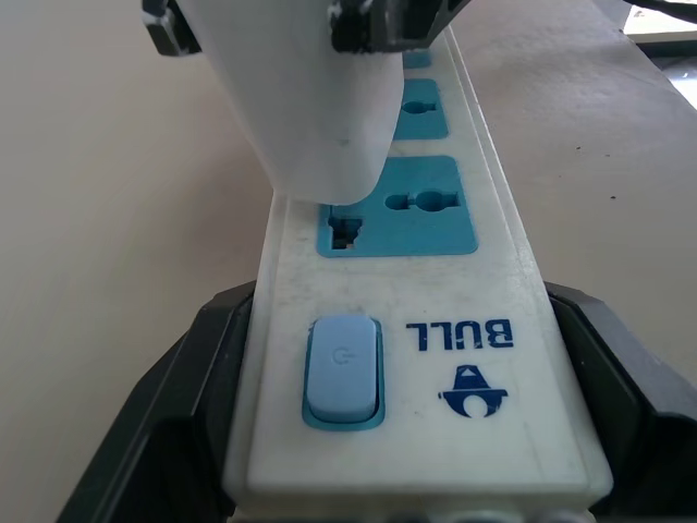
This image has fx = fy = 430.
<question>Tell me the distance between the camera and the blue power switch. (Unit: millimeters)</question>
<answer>about 68 millimetres</answer>
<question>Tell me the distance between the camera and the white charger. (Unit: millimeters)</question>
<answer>about 66 millimetres</answer>
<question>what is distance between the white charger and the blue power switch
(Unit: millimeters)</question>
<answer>about 42 millimetres</answer>
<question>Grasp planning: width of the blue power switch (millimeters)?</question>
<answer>about 11 millimetres</answer>
